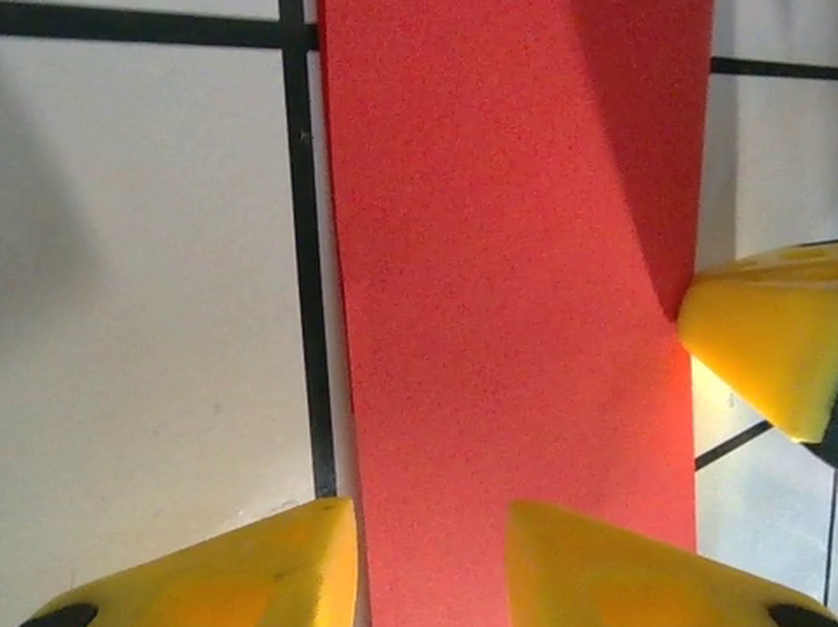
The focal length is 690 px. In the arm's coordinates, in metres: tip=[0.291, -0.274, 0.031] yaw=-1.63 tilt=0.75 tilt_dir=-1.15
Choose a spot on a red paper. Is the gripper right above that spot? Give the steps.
Red paper: at (508, 209)
Where the gripper would land: (342, 481)
Offset right in the image: about 0.036 m
Offset up in the image: about 0.043 m
Image right, in the arm's axes = (cos(yaw), sin(yaw)) = (cos(-1.63), sin(-1.63)) = (-0.059, -0.998)
Image up, in the arm's axes = (-sin(yaw), cos(yaw)) = (0.998, -0.059)
Move = offset right * image right + offset up * image up = 0.036 * (-0.059, -0.998) + 0.043 * (0.998, -0.059) = (0.041, -0.038) m
Target = tip + move = (0.291, -0.274) + (0.041, -0.038) = (0.332, -0.312) m
Distance to move = sqrt(0.041^2 + (-0.038)^2) = 0.056 m
Lined up (within 0.02 m)? 0.056 >= 0.02, so no
